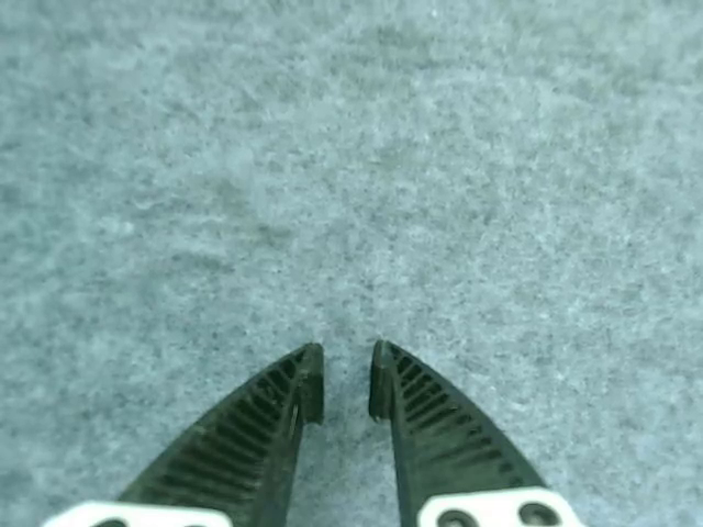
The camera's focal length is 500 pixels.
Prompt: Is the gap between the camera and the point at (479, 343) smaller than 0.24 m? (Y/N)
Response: Y

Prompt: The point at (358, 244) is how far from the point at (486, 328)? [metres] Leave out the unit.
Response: 0.047

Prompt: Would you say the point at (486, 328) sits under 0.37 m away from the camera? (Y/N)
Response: Y

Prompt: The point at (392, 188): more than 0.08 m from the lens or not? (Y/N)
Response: Y

